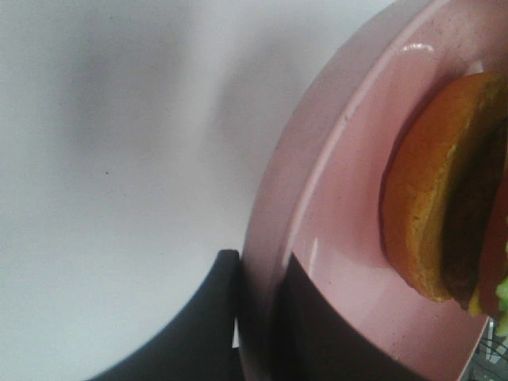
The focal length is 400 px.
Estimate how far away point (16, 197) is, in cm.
15.6
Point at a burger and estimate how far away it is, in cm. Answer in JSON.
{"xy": [432, 206], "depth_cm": 14.7}
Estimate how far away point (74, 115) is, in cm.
16.2
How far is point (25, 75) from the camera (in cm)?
14.9
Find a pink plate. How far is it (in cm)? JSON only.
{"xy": [349, 182], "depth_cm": 15.1}
